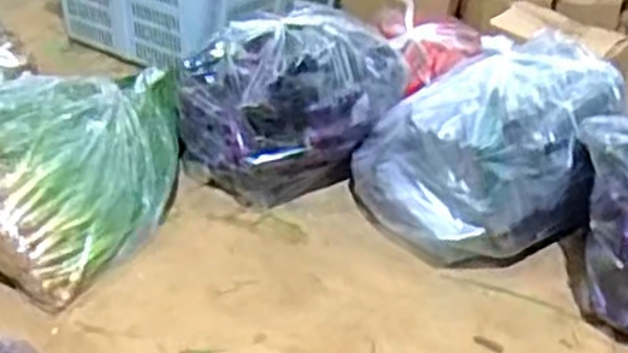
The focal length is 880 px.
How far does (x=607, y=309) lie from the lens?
1.246 metres

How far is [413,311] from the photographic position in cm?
127.7

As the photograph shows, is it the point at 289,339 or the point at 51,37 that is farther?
the point at 51,37

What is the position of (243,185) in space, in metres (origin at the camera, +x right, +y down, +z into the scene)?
(-0.117, 0.014, 1.439)

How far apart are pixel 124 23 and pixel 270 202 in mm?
600

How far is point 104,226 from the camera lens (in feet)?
4.242

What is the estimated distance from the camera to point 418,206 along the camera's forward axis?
1.350m

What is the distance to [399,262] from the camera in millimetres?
1375

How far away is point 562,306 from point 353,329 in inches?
12.76

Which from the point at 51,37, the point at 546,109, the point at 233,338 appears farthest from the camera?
the point at 51,37

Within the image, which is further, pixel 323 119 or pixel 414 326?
pixel 323 119

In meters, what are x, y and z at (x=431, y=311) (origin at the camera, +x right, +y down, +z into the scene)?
(0.172, 0.197, 1.280)

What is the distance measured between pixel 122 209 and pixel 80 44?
73.3cm

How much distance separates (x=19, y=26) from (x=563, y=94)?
1216mm

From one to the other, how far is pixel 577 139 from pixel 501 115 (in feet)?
0.435

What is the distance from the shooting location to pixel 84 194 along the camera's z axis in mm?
1294

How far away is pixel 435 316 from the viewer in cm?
126.8

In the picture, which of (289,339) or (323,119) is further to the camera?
(323,119)

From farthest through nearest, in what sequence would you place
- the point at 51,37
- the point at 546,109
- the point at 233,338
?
the point at 51,37
the point at 546,109
the point at 233,338

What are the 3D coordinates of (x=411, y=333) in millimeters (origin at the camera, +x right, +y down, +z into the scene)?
(138, 223, 1238)

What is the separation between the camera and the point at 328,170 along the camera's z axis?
151.8cm

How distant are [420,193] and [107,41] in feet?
2.819

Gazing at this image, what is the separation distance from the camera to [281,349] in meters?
1.197
